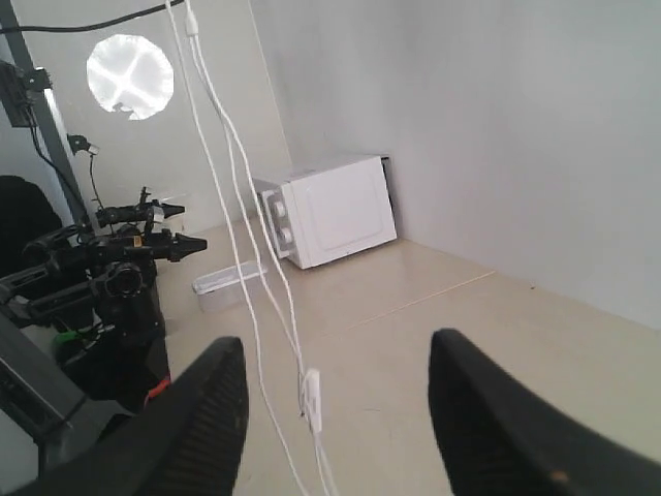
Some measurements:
Quick check: how far is the spot at pixel (356, 22) from the spot at pixel (417, 298)? In cm, please. Answer in JSON.
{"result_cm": 76.6}
How far does the camera sit from the spot at pixel (384, 412)? In cm, please. Answer in JSON.
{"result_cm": 73.0}
Now find how far the spot at pixel (384, 412) is from the spot at pixel (104, 255). In cm, please. Answer in JSON.
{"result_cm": 74.8}
Distance of the spot at pixel (356, 22) from the lens? In cm, please. Answer in JSON.
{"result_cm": 136.6}
I need to know which is nearer the camera, the spot at pixel (114, 371) or the spot at pixel (581, 338). Answer in JSON.
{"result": "spot at pixel (581, 338)"}
Given the spot at pixel (104, 255) and the spot at pixel (219, 267), return the one closer to the camera. Answer in JSON.
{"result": "spot at pixel (104, 255)"}
Estimate the distance from the camera to the spot at pixel (417, 298). In cm, please. Answer in JSON.
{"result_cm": 106.3}
